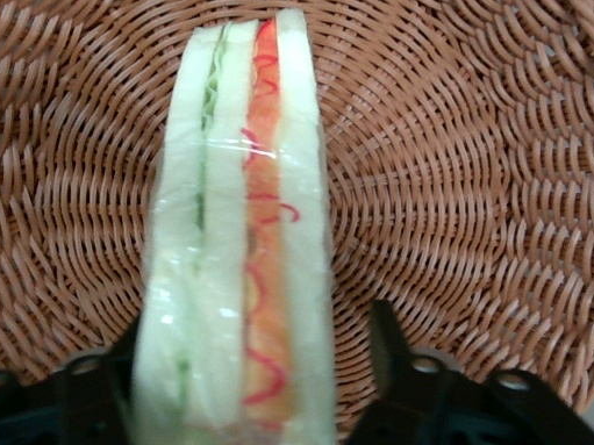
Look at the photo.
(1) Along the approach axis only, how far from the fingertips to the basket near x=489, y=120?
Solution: roughly 0.050 m
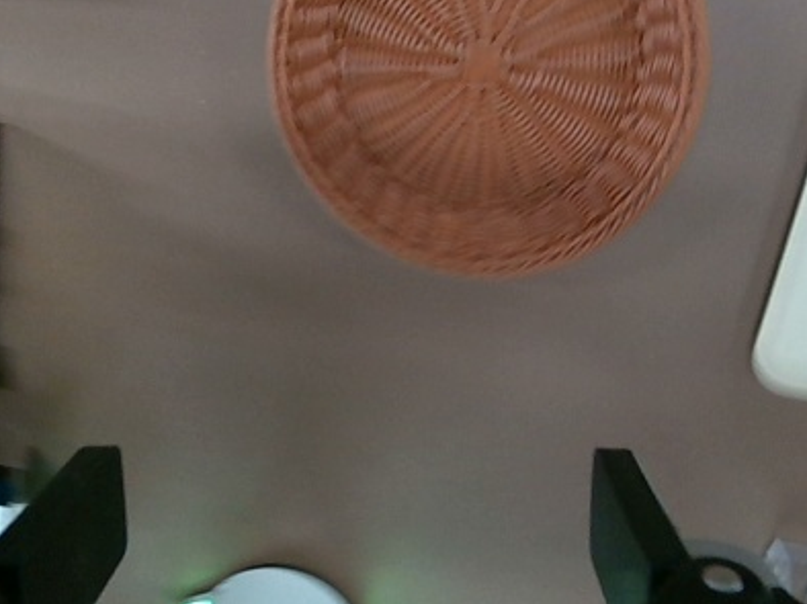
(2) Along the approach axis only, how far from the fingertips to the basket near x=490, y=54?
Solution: roughly 0.428 m
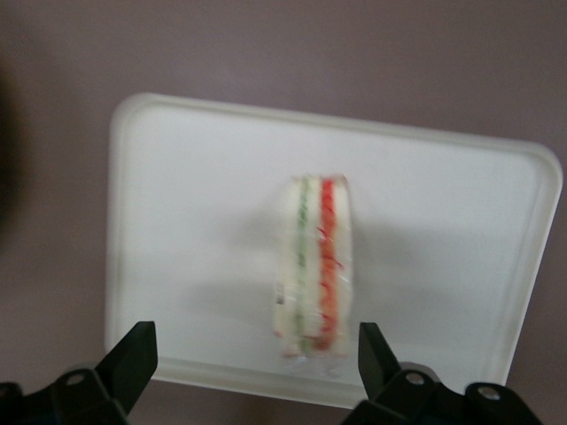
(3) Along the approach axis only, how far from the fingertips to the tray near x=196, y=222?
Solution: roughly 0.155 m
